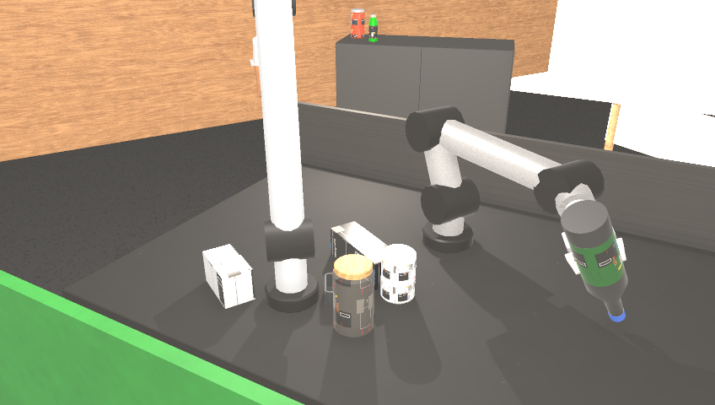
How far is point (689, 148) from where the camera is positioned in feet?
5.681

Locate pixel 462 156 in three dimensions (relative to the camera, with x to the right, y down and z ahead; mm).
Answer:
(249, -109, 1332)

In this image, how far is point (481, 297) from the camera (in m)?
1.224

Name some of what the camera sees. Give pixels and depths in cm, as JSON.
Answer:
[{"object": "can", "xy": [398, 273], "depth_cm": 116.5}, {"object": "jar", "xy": [353, 295], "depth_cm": 105.2}, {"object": "bottle", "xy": [596, 253], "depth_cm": 96.0}, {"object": "box", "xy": [228, 275], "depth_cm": 116.1}]

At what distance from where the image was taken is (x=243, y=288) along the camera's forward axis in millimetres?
1190

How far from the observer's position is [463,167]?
5.411ft

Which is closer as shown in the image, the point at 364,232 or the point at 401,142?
the point at 364,232

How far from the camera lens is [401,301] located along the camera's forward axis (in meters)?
1.195

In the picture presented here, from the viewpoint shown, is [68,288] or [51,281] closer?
[68,288]

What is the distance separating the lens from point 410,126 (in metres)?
1.383

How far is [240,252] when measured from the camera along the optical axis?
139.7 cm

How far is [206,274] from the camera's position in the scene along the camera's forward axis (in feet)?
4.142

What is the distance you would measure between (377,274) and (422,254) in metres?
0.199

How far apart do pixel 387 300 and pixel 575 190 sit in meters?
0.453

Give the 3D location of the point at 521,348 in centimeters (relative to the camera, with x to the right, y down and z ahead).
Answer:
(31.3, 27.9, 107.2)

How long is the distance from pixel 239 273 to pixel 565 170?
2.351 ft

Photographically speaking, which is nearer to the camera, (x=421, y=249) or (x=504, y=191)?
(x=421, y=249)

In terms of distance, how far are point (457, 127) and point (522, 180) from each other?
0.652ft
